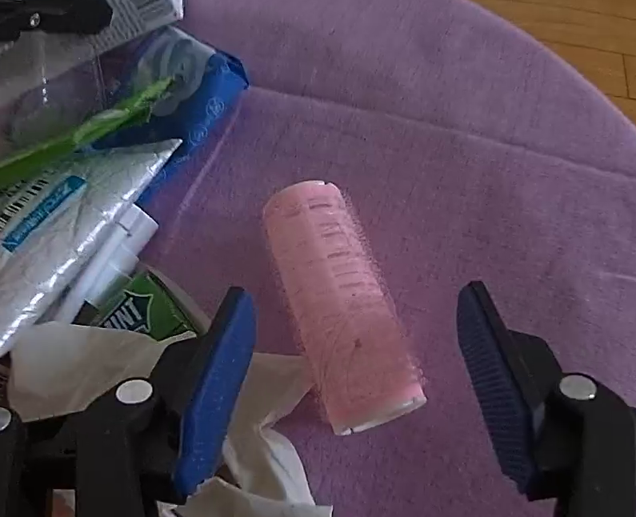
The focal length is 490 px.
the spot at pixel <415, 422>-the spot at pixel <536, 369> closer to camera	The spot at pixel <536, 369>.
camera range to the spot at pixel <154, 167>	15cm.
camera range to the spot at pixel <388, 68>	17cm.
